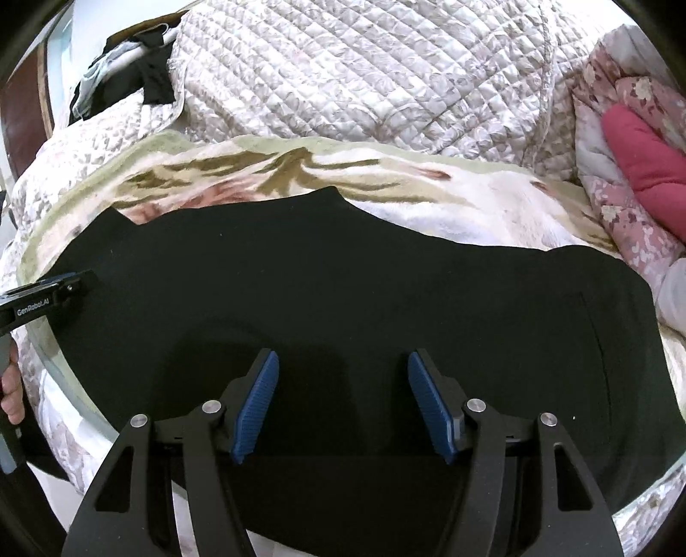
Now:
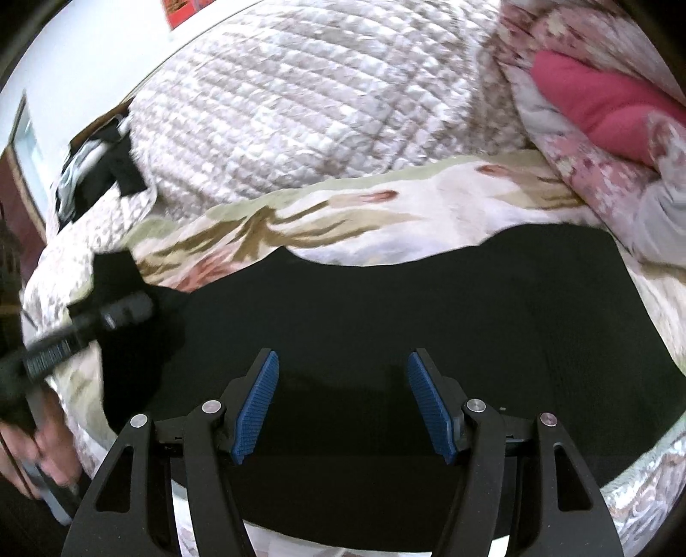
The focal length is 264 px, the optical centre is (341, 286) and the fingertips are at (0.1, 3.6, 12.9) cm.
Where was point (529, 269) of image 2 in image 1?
[593, 288]
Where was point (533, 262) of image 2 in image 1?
[596, 284]
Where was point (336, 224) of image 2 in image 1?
[387, 185]
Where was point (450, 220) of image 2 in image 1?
[503, 220]
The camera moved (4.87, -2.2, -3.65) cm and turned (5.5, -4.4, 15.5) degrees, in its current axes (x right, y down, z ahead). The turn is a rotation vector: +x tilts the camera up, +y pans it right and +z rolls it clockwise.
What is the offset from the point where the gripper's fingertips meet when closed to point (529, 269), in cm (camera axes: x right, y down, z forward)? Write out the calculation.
In image 1: (593, 288)
Lens distortion: too large to triangulate
Depth by eye ≈ 13.7 cm
Right of the camera ≈ 12.1 cm
Down from the camera ≈ -1.1 cm
Offset = (right, down, depth) − fingertips = (12.1, -1.1, 13.7) − (0.1, 3.6, 12.9) = (12.0, -4.7, 0.8) cm
Between the fingers? no
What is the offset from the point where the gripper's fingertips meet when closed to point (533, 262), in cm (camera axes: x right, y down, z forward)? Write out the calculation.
In image 1: (596, 284)
Lens distortion: too large to triangulate
Depth by eye ≈ 13.8 cm
Right of the camera ≈ 12.5 cm
Down from the camera ≈ -1.6 cm
Offset = (right, down, depth) − fingertips = (12.5, -1.6, 13.8) − (0.1, 3.6, 12.9) = (12.4, -5.2, 0.9) cm
Between the fingers? no
